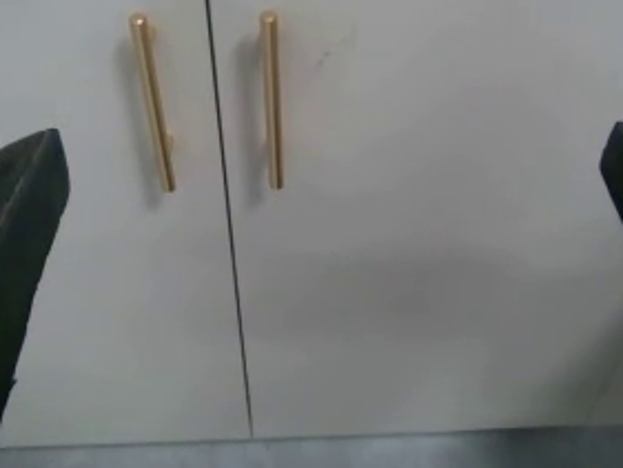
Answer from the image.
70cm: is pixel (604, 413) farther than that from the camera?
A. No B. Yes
B
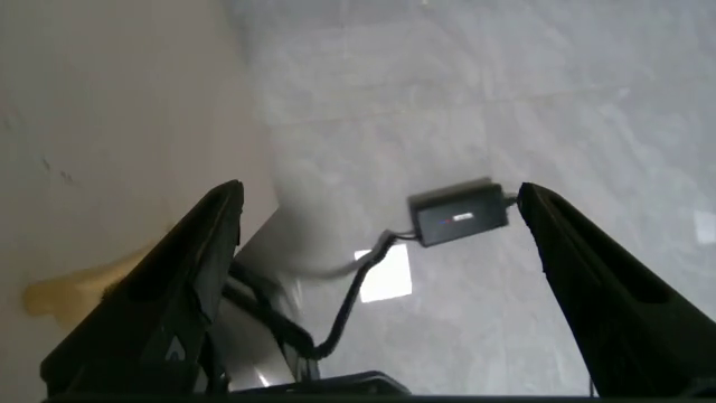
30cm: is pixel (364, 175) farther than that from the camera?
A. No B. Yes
B
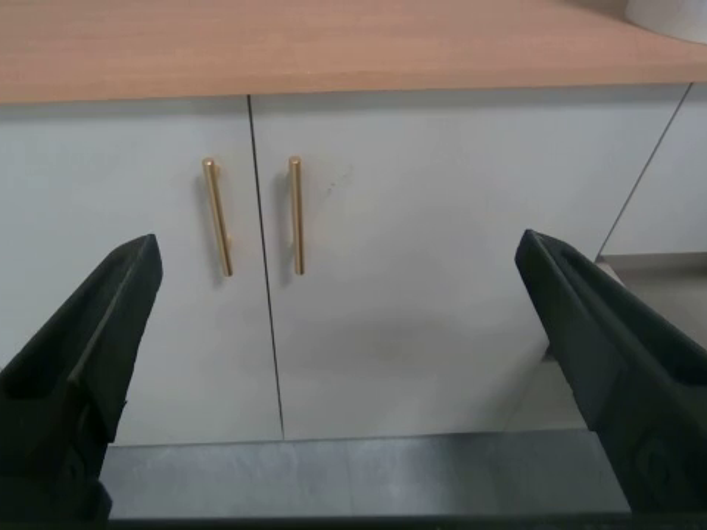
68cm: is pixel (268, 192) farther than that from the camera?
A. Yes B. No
B
